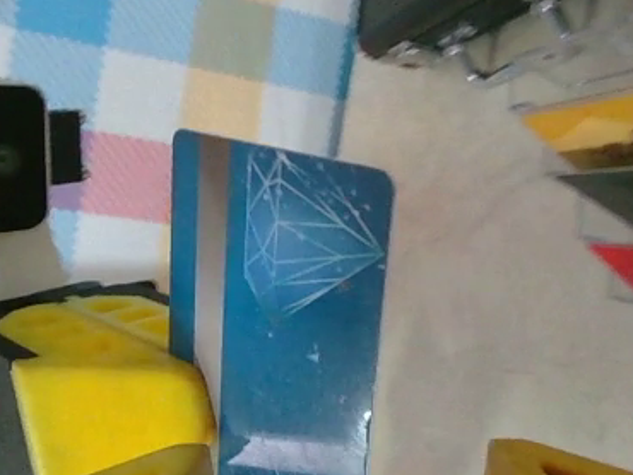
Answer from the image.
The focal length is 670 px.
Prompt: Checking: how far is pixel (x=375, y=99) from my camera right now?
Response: 26 inches

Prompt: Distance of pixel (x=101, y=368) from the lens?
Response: 5 inches

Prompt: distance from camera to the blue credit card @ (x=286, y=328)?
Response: 4 inches

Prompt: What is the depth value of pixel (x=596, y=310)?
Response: 14 inches

